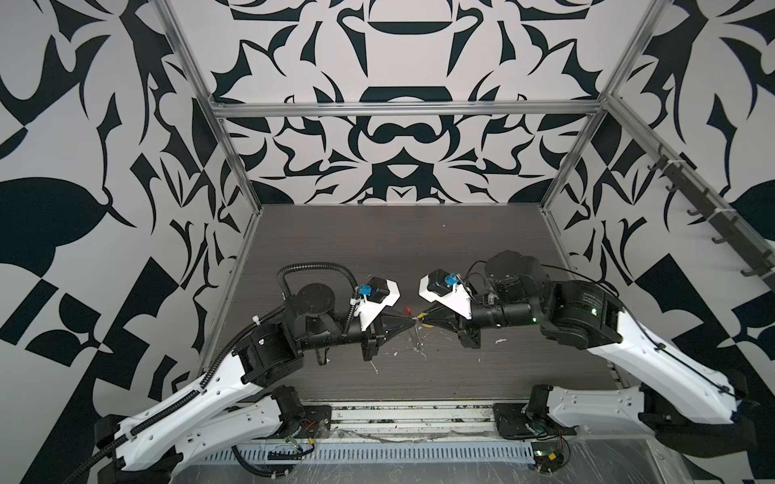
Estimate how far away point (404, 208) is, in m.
1.241
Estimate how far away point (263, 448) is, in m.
0.718
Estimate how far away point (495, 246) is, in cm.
112.6
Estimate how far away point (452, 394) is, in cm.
79.4
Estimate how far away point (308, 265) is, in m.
0.386
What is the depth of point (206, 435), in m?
0.522
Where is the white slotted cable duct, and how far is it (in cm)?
(522, 450), 71.4 cm
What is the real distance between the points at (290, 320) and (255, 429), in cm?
31.6
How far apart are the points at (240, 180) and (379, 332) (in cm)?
92.2
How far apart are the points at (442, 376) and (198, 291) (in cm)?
74.6
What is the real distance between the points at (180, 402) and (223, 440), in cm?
18.7
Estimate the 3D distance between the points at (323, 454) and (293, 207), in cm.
87.5
